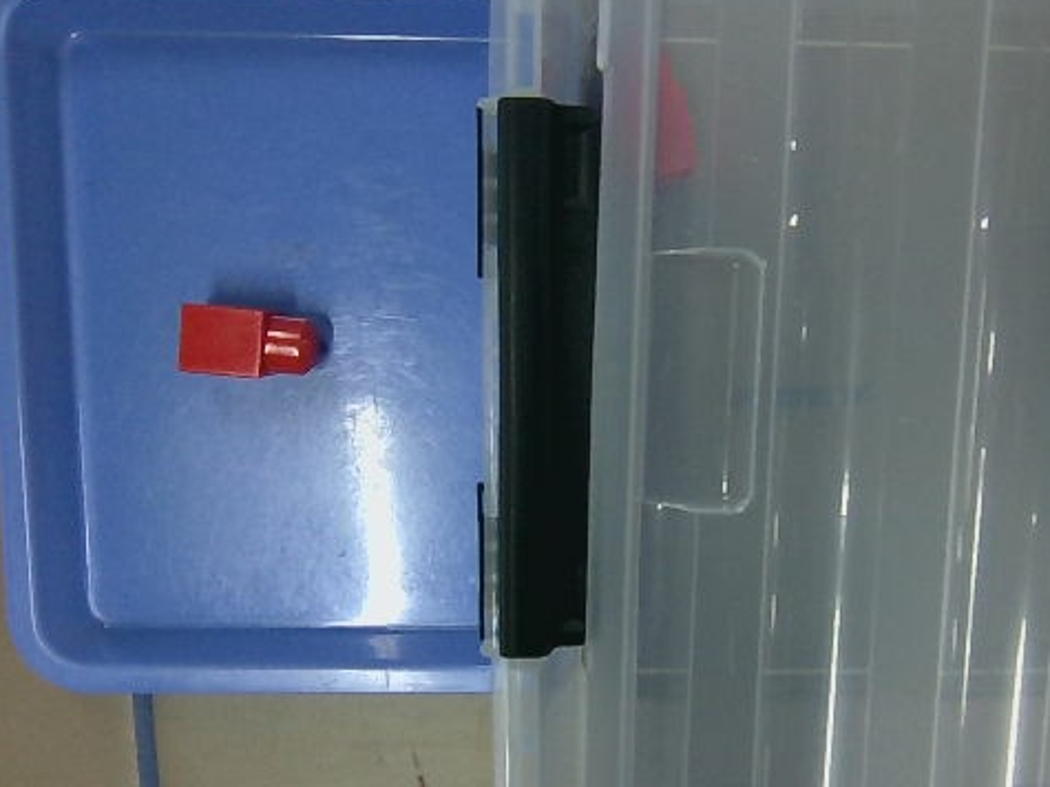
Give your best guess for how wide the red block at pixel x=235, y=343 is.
3.1 cm.

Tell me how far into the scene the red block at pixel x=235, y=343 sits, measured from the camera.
45.9 cm.

